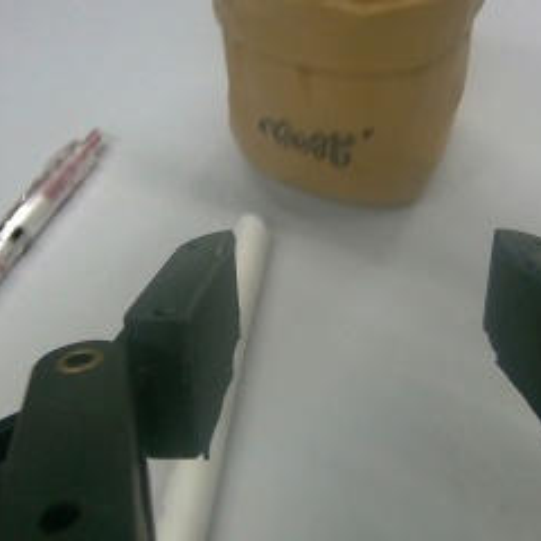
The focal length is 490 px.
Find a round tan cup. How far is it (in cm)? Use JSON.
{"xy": [348, 95], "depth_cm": 13.5}
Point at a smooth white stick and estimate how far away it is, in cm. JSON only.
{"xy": [199, 481], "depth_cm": 13.5}
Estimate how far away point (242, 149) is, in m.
0.179
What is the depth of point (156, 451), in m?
0.077
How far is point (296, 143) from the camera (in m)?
0.155
